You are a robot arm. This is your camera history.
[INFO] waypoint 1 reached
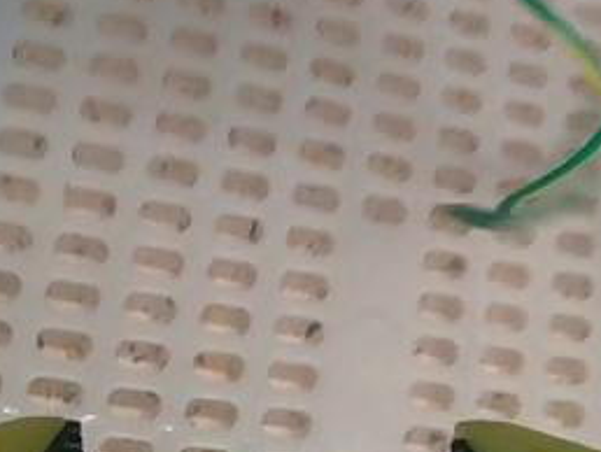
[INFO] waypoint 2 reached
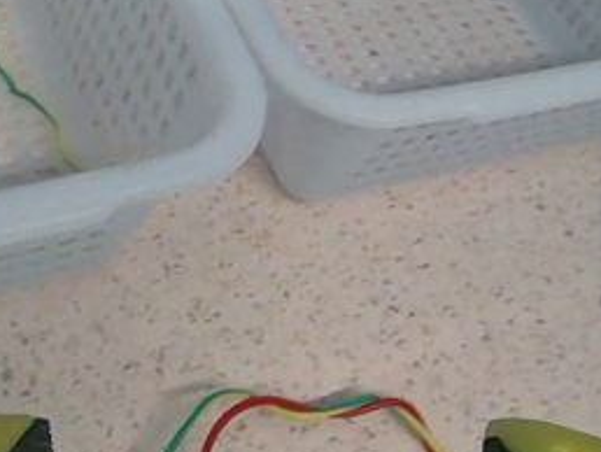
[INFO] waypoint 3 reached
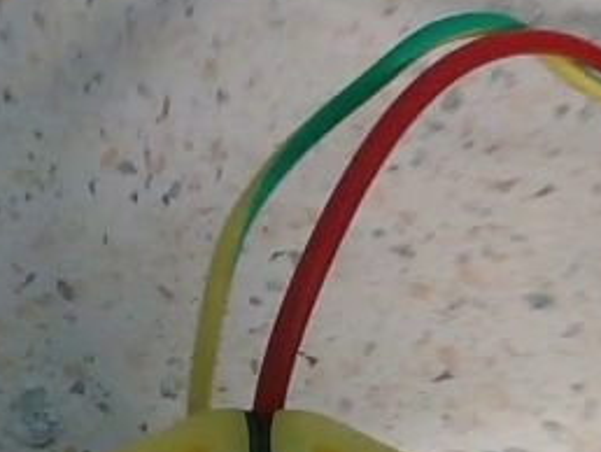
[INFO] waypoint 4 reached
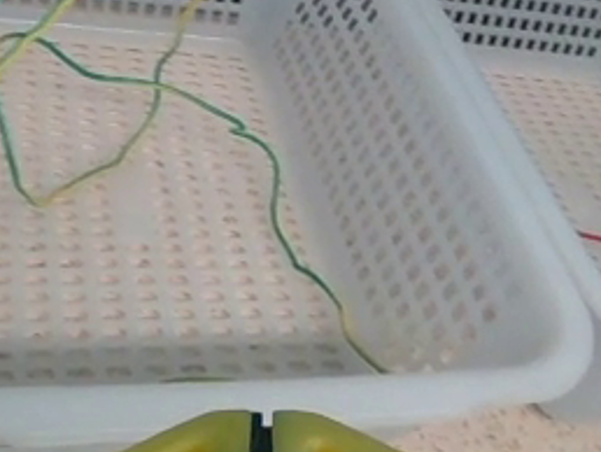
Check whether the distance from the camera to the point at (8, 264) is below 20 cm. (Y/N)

N

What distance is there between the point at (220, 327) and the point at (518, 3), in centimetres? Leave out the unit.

33.8

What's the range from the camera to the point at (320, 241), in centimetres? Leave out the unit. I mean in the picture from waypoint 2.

39.1

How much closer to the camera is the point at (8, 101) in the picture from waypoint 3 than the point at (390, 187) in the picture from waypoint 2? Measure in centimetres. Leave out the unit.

27.7

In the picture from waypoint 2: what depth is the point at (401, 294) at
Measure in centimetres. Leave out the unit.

38.5

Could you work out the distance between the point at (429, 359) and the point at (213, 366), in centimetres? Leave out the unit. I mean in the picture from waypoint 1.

4.8

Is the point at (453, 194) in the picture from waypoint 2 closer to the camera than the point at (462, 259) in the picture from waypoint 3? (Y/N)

N

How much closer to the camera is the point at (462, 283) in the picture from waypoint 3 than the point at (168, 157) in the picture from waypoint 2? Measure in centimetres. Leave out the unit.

11.6

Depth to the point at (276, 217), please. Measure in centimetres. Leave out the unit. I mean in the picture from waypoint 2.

39.3

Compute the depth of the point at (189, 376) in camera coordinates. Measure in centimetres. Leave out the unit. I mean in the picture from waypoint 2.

34.1

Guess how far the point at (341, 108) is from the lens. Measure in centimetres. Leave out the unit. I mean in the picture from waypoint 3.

14.3

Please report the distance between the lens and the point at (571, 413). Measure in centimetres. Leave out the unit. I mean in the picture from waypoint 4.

41.9

